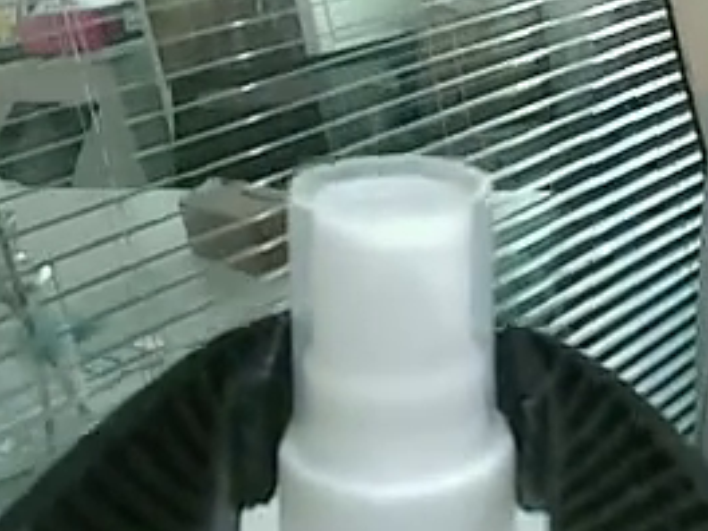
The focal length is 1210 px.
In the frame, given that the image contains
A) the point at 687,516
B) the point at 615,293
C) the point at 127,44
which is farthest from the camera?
the point at 615,293

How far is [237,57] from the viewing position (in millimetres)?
894

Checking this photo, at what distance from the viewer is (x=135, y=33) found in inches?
33.14

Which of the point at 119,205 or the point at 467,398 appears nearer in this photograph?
the point at 467,398

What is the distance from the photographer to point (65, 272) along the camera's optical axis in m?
0.822

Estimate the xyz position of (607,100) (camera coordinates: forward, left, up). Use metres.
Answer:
(1.158, -0.247, 0.161)

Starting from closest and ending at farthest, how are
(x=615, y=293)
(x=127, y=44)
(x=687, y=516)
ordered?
(x=687, y=516) < (x=127, y=44) < (x=615, y=293)

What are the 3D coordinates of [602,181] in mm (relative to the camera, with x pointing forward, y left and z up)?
(1155, -240, 82)

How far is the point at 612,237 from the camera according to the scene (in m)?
1.169

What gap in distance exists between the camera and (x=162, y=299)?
86.9 centimetres

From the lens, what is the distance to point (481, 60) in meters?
1.049

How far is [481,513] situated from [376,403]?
0.056ft

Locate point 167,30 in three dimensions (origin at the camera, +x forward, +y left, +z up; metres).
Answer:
(0.856, 0.131, 0.165)

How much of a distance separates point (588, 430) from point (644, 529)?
16mm

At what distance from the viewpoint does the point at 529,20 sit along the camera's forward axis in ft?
3.557

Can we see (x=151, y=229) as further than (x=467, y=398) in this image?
Yes

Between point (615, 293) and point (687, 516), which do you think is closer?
point (687, 516)

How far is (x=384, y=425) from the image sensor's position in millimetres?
128

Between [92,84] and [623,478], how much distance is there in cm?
75.3

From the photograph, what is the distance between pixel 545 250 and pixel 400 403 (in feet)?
3.270

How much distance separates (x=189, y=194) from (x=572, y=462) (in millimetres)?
779

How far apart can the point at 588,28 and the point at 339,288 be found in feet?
3.477

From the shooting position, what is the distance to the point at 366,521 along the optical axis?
129 mm
